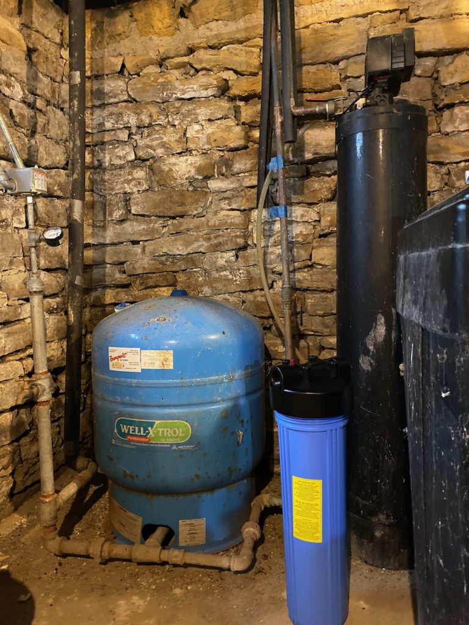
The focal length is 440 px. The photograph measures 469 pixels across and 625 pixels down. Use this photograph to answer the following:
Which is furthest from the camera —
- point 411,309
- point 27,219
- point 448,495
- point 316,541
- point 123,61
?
point 123,61

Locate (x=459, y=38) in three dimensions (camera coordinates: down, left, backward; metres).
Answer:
(-1.18, -0.97, -1.90)

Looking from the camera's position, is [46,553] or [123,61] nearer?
[46,553]

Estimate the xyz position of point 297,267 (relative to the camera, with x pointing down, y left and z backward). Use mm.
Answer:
(-224, -308, -2170)

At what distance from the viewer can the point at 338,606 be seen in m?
1.34

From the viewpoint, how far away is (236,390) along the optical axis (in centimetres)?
169

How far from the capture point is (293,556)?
135 cm

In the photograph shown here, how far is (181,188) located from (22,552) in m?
1.76

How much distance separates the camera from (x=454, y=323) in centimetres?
79

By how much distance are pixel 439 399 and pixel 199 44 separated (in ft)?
6.84

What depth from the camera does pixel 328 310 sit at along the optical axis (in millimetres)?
2129

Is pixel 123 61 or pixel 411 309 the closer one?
pixel 411 309

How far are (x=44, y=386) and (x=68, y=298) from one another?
1.72ft

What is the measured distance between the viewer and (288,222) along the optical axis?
216cm

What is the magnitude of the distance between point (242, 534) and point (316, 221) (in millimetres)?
1417

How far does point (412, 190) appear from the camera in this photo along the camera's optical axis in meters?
1.51

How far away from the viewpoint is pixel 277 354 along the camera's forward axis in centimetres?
221

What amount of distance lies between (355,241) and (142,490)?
1224mm

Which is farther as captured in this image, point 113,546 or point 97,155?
point 97,155

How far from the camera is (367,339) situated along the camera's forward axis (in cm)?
155

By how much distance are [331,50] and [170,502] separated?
209 cm

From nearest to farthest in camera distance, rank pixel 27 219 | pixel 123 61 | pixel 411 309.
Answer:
pixel 411 309 < pixel 27 219 < pixel 123 61

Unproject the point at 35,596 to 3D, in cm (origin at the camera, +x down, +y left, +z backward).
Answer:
(98, 69, -152)
